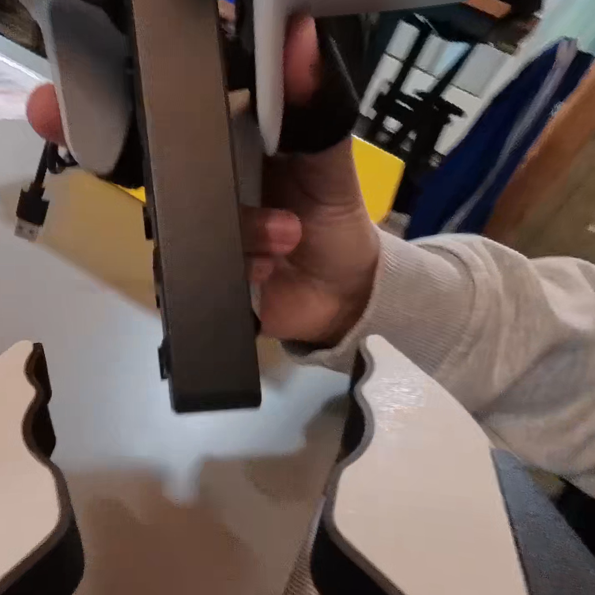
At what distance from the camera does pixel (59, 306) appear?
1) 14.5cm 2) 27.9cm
2) 27.9cm

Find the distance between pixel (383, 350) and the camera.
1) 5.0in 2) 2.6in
1) 5.0in

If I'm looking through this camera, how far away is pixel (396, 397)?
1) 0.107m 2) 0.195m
1) 0.107m

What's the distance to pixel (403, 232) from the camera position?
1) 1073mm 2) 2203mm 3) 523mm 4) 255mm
2) 2203mm

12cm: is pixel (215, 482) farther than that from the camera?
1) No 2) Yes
2) Yes

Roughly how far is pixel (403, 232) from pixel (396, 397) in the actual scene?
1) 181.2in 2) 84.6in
2) 84.6in

